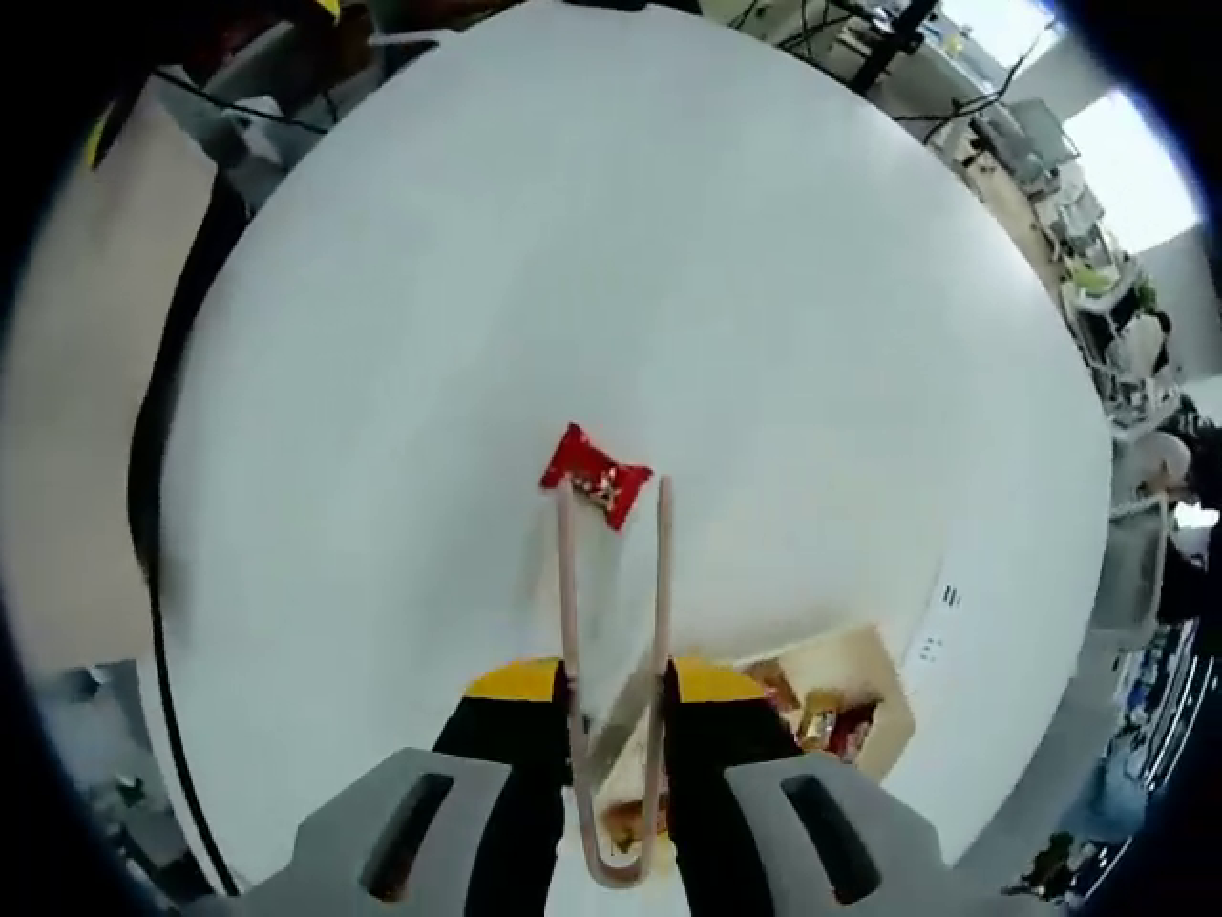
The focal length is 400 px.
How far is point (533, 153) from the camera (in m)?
0.189
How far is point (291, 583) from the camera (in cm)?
16.1
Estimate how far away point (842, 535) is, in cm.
20.0
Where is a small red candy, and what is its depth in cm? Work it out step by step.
Pixel: (608, 482)
Edge pixels: (554, 453), (634, 501)
Apparent span = √((634 − 554)² + (501 − 453)²) = 93 px
Actual span ≈ 4.1 cm
Distance = focal length × actual span / apparent span = 400 × 4.1 / 93 = 17.6 cm
